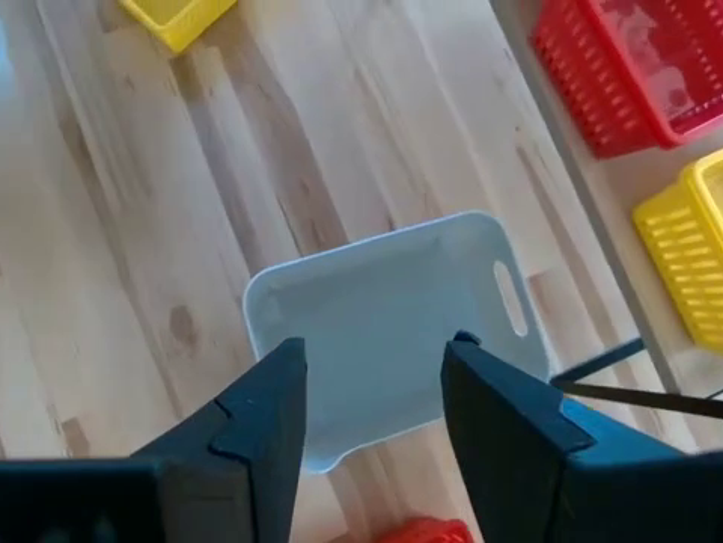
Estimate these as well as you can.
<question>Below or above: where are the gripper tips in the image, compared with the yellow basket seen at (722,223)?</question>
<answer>Below</answer>
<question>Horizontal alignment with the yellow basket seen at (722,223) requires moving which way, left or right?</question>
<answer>Right</answer>
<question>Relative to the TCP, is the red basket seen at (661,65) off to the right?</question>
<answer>Yes</answer>
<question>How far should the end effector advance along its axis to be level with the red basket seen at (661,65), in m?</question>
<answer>Around 0.250 meters</answer>
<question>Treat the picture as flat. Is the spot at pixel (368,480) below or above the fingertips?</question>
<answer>Below</answer>
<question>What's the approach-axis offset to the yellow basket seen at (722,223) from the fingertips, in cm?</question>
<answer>Around 12.4 centimeters</answer>
